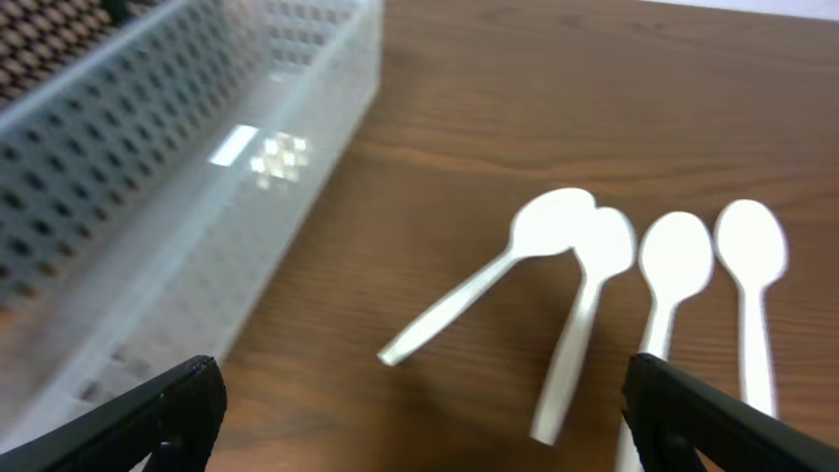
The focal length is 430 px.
tool tip to the white plastic spoon at pixel (750, 234) along axis:
7.2 inches
forward distance from the fingertips along the approach axis to the white basket at pixel (155, 302):
2.3 inches
the white basket at pixel (155, 302) lateral side relative to the gripper:
left
the white plastic spoon at pixel (750, 234) left or right of hand:
right
